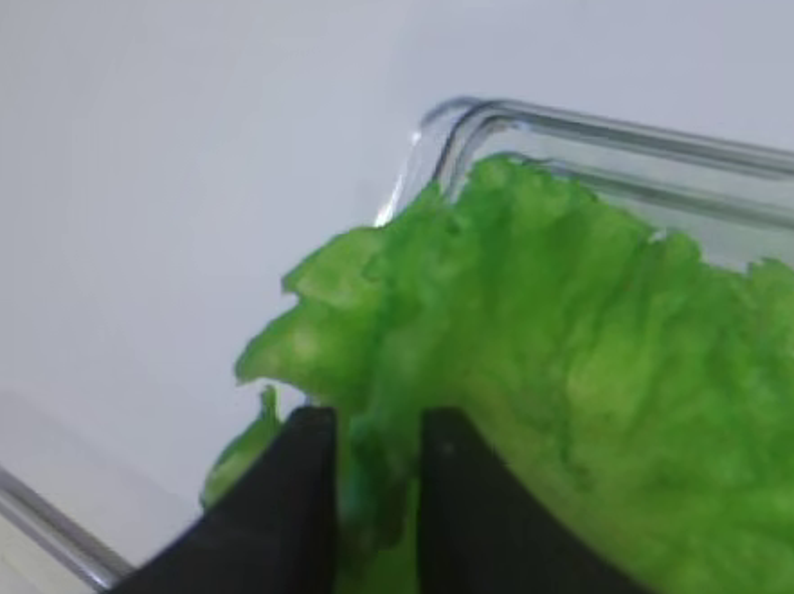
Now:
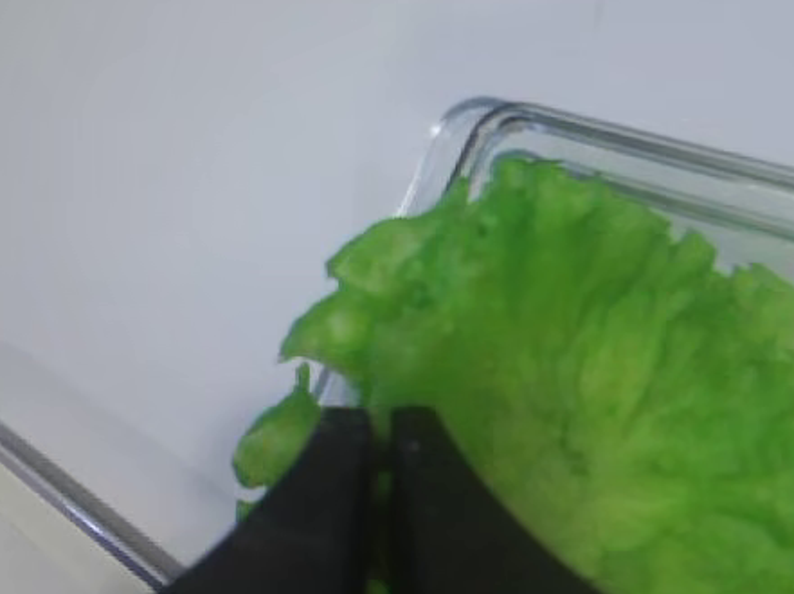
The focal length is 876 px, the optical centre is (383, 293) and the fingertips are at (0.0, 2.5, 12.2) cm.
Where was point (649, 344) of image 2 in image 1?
[643, 348]
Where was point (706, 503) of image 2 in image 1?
[722, 514]
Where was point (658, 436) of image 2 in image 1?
[666, 444]
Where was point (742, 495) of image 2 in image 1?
[759, 506]
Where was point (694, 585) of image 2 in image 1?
out of view
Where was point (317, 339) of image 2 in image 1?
[278, 358]
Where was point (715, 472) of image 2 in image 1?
[729, 481]
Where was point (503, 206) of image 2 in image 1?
[477, 208]
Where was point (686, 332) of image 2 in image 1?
[691, 333]
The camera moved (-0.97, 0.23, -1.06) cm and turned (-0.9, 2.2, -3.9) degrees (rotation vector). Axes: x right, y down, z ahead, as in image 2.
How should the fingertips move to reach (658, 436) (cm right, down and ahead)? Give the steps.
Same point in image 1: (666, 444)
Lens distortion: small
With the camera's turn undone = (666, 444) rotated by (0.9, -2.2, 3.9) degrees = (618, 446)
Disparity in x = 618 − 658 = -40 px
Pixels from centre = 618 − 383 = 235 px
Depth = (focal length × move right − pixels from centre × move ahead) / disparity = (876 × (-0.97) − 235 × (-1.06)) / (-40) = (-849.72 − (-249.1)) / (-40) = -600.62 / (-40) = 15.0 cm
Right of the camera = (x − centre x) × depth / focal length = (658 − 383) × 15.0 / 876 = 4.7 cm
Down from the camera = (y − centre y) × depth / focal length = (436 − 293) × 15.0 / 876 = 2.4 cm
Offset = (right, down, depth) − fingertips = (4.7, 2.4, 15.0) − (0.0, 2.5, 12.2) = (4.7, -0.1, 2.8) cm
Is that point where the fingertips would close? no
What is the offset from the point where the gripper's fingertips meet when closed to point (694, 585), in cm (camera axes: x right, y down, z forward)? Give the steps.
Same point in image 1: out of view, so can't triangulate
Estimated depth ≈ 15.4 cm
Right of the camera = (x − centre x) × depth / focal length = (694 − 383) × 15.4 / 876 = 5.5 cm
Down from the camera = (y − centre y) × depth / focal length = (585 − 293) × 15.4 / 876 = 5.1 cm
Offset = (right, down, depth) − fingertips = (5.5, 5.1, 15.4) − (0.0, 2.5, 12.2) = (5.5, 2.6, 3.2) cm
Is that point where the fingertips would close? no
